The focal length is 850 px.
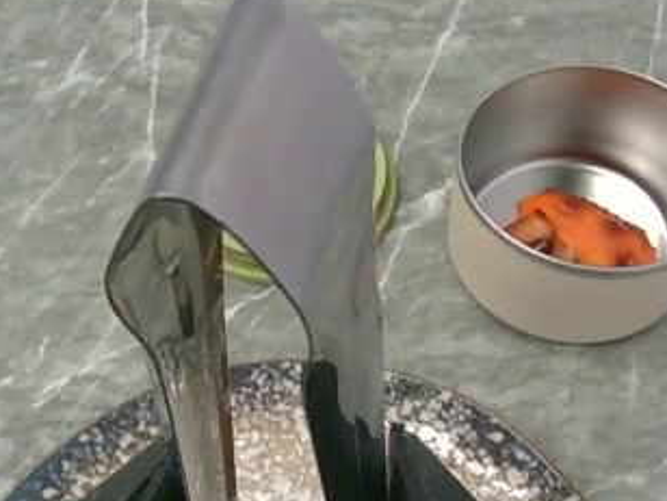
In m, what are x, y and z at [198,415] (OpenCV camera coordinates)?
(-0.019, 0.023, 0.115)

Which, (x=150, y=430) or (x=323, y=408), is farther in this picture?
(x=150, y=430)

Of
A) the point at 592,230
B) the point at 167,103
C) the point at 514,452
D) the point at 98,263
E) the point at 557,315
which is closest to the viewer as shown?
the point at 514,452

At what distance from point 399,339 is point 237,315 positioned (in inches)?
3.04

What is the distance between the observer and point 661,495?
1.125 feet

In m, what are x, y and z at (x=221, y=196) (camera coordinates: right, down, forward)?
(-0.013, -0.006, 0.101)

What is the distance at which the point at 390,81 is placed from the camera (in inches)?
19.21

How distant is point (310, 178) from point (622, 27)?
445 mm

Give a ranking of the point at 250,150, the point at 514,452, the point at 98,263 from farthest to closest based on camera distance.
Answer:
1. the point at 98,263
2. the point at 514,452
3. the point at 250,150

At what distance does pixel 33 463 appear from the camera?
36.0 cm

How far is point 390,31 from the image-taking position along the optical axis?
51.2 centimetres

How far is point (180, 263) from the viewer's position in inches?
4.12

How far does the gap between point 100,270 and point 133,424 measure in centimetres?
9.8

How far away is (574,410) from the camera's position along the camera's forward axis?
0.37 meters

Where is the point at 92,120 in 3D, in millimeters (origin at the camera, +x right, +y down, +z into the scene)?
(-134, -71, 479)

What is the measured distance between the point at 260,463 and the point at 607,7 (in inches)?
13.48

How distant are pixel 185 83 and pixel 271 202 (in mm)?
403

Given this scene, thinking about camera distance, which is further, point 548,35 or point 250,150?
point 548,35

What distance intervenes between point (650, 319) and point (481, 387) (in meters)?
0.08

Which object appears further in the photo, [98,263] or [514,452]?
[98,263]

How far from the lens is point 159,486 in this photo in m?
0.11

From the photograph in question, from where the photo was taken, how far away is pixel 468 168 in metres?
0.40

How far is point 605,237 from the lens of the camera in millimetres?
385
